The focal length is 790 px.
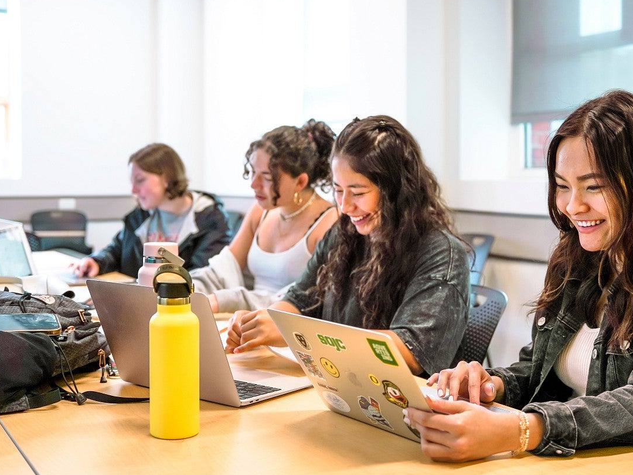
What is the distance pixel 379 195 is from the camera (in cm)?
192

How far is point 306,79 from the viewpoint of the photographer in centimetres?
518

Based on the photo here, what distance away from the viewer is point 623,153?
1.32 metres

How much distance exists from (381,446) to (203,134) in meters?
5.18

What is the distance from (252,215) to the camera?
3.24 metres

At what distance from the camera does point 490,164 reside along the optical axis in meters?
3.60

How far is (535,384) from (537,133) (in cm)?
231

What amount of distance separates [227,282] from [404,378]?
6.30 ft

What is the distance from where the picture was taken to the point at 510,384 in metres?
1.47

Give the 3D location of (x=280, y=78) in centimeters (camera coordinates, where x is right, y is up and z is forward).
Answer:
(-24, 107, 535)

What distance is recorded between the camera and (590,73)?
3.17 meters

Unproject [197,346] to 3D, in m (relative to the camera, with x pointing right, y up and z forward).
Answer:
(-0.18, -0.17, 1.21)

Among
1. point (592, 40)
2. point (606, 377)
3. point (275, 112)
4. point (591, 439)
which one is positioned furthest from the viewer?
point (275, 112)

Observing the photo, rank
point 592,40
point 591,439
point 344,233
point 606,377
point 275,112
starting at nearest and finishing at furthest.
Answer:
point 591,439 < point 606,377 < point 344,233 < point 592,40 < point 275,112

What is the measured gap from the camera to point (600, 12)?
3.12 m

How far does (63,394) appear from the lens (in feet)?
4.82

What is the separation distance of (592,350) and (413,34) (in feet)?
7.77

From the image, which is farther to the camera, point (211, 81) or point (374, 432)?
point (211, 81)

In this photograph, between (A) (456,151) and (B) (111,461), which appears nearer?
(B) (111,461)

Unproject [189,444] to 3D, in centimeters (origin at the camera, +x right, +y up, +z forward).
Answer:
(-19, -32, 121)

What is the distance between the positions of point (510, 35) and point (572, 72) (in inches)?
17.4

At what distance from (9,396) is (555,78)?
2.66m
